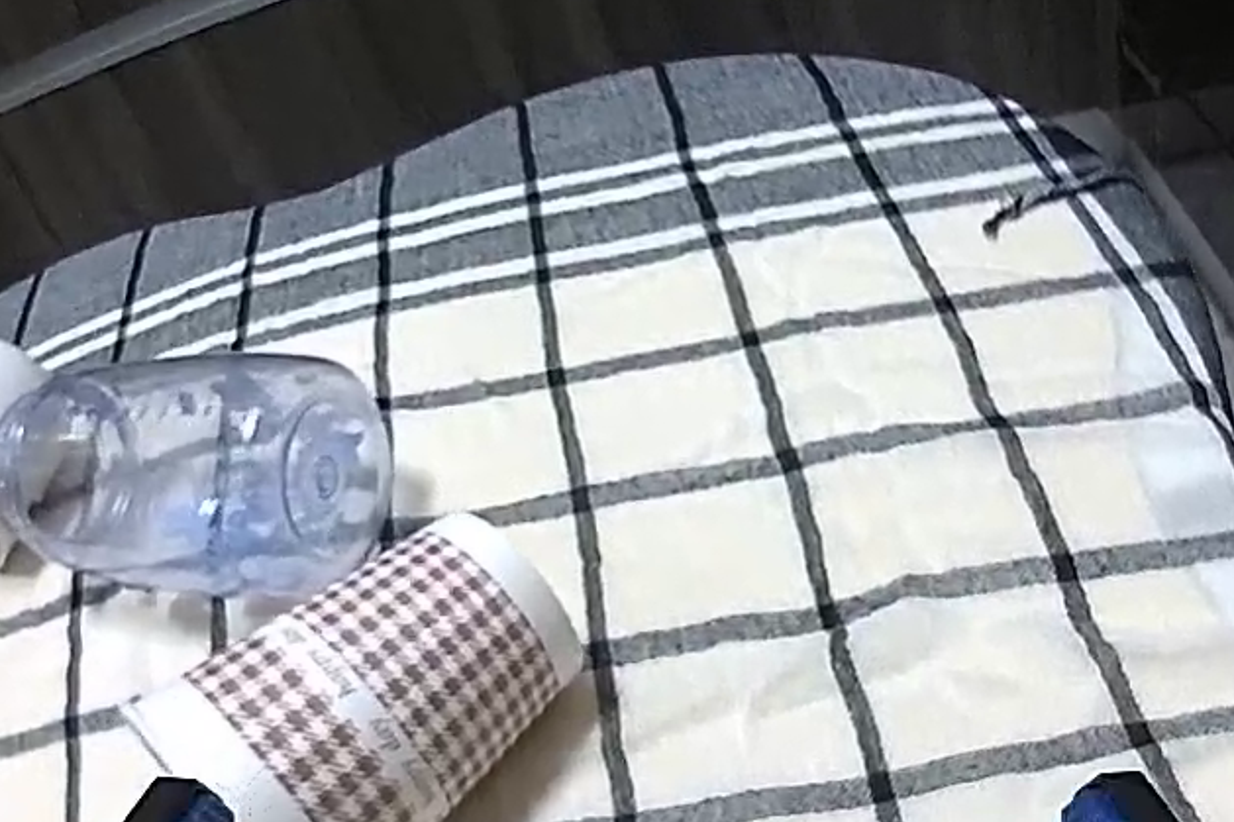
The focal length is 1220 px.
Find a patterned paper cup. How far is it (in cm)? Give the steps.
Location: (359, 709)
Edge pixels: (297, 606), (461, 797)
Apparent size = sqrt((461 - 297)**2 + (797 - 606)**2) = 252 px
Physical size ~ 5.6 cm
Depth = focal length * physical size / apparent size = 1220 * 5.6 / 252 = 27.1 cm
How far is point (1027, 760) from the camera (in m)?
0.259
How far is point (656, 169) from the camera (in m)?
0.452
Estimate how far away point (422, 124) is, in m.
1.025
